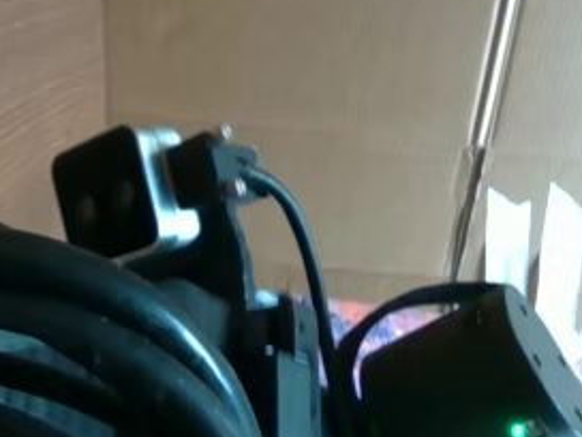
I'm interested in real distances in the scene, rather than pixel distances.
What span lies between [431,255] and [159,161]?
2.283 feet

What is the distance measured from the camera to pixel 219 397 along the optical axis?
71mm

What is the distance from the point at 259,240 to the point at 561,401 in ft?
2.15

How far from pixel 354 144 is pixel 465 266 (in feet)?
0.69

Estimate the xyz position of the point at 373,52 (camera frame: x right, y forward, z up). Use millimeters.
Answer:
(89, 779, 181)

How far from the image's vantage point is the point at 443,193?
838 mm

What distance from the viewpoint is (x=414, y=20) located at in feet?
2.50

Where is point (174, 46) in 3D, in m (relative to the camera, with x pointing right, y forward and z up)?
(-0.134, 0.794, 0.195)

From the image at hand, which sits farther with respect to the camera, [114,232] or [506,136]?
[506,136]

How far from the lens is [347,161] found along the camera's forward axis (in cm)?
83.3

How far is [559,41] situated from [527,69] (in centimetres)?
4.1

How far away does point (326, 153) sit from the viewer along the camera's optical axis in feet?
2.73

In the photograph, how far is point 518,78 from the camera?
30.56 inches

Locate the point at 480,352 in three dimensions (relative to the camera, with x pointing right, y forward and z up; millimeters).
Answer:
(61, 228, -44)

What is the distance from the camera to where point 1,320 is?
6.4cm

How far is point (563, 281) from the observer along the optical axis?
2.856 ft

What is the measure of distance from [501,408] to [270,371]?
86mm

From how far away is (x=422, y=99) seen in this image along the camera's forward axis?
0.80m

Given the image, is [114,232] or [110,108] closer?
[114,232]
